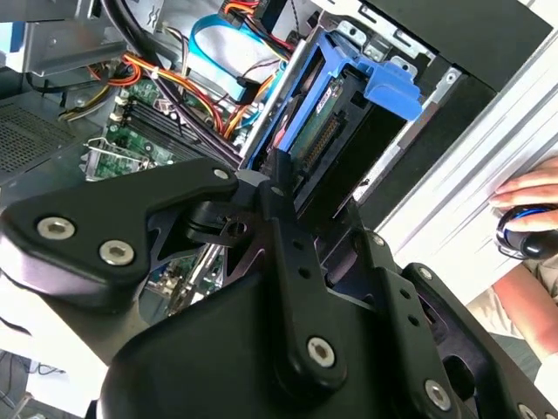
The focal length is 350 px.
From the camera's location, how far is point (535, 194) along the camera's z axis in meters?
0.352

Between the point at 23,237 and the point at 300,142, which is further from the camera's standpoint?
the point at 300,142

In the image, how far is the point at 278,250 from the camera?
8.5 centimetres

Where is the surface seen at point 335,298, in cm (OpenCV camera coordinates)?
(1.5, 2.3, 8.9)

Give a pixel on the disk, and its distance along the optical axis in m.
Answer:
(342, 114), 0.124 m

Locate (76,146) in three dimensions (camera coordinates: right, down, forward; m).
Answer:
(-0.213, -0.064, 0.361)

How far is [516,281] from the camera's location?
64.8 centimetres

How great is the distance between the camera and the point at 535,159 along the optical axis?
0.366m

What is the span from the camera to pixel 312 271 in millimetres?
84

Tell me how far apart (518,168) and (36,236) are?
17.33 inches

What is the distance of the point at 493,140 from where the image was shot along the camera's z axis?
36.2 centimetres

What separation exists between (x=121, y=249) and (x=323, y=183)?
0.078 meters

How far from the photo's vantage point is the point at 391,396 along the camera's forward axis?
70 mm

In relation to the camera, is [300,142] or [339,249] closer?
[339,249]

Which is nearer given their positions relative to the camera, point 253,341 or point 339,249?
point 253,341

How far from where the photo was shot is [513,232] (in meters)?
0.378

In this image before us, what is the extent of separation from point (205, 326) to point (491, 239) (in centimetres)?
45.2

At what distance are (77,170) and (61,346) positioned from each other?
0.377 meters
